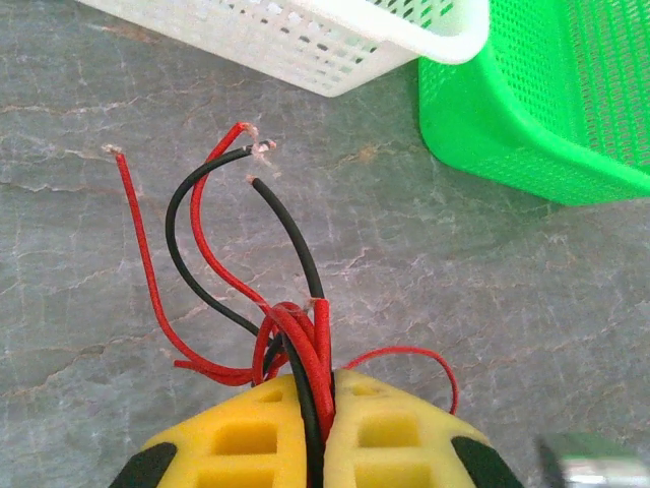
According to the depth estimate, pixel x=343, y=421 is 6.8 centimetres from the camera.
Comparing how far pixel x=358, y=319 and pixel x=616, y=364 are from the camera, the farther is pixel x=616, y=364.
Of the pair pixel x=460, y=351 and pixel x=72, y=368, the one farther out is pixel x=460, y=351.
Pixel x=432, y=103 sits 28.9 centimetres from the camera.
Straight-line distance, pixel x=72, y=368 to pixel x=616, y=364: 42.1 centimetres.
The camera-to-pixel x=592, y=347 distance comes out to 34.6 centimetres.
